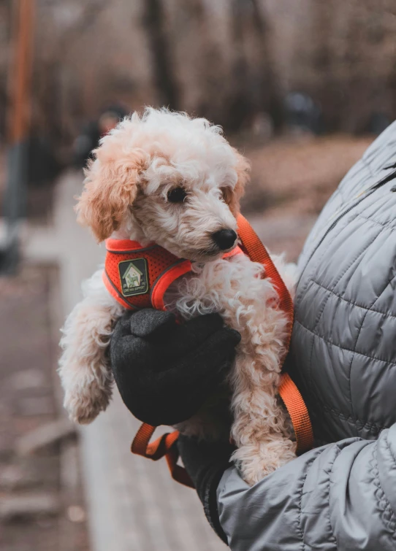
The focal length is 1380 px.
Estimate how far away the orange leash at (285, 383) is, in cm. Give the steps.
Opposite edges: (246, 219), (136, 454)
Actual size ~ 24.1 cm
Size in the image = sqrt((246 - 136)**2 + (454 - 219)**2) = 259 px
Depth = focal length * actual size / size in the image = 1380 * 24.1 / 259 = 128.4 cm
